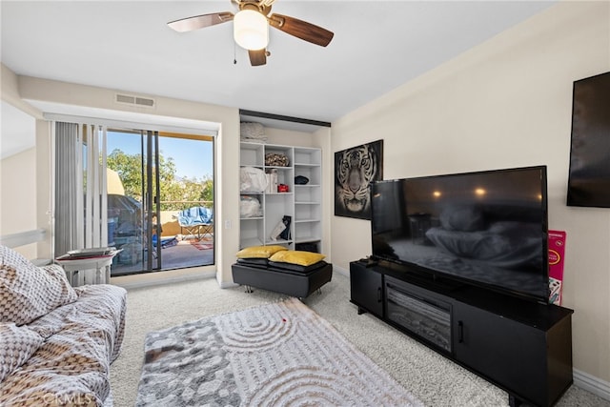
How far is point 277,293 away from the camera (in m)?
2.98

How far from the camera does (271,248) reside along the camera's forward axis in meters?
3.08

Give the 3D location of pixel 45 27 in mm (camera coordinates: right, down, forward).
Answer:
(-1914, -1299, 1802)

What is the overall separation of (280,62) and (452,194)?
1.90m

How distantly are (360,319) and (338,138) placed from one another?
2644 mm

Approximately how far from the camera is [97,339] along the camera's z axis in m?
1.21

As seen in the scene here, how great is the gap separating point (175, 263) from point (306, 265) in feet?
8.12

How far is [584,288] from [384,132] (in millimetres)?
2223

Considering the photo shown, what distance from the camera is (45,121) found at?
292cm

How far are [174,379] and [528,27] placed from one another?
351 centimetres

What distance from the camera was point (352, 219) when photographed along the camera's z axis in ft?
12.0

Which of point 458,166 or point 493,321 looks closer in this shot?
point 493,321

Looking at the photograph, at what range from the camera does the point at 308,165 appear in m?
4.22

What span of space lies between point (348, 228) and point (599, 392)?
263cm

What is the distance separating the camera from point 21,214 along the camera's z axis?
2863 mm

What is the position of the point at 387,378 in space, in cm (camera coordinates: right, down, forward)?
(55, 117, 163)

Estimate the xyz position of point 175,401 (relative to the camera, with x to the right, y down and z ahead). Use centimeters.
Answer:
(-77, 119, 147)

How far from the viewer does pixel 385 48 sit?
208 centimetres

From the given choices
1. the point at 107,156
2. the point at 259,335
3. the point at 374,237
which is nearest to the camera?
the point at 259,335

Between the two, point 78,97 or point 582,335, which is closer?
point 582,335

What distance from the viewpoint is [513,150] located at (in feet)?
6.16

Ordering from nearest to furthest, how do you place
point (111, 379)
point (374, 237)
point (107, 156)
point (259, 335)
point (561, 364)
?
point (561, 364)
point (111, 379)
point (259, 335)
point (374, 237)
point (107, 156)
